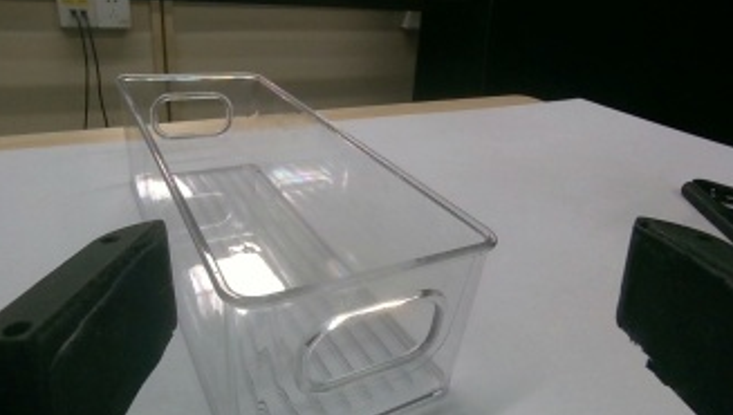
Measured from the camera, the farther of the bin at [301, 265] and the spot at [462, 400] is the bin at [301, 265].
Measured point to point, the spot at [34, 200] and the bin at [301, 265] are 18.7 cm apart.
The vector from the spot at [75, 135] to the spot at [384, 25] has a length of 159.2 cm.
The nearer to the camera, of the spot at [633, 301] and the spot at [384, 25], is the spot at [633, 301].
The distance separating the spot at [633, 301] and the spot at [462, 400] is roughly 12.9 cm.
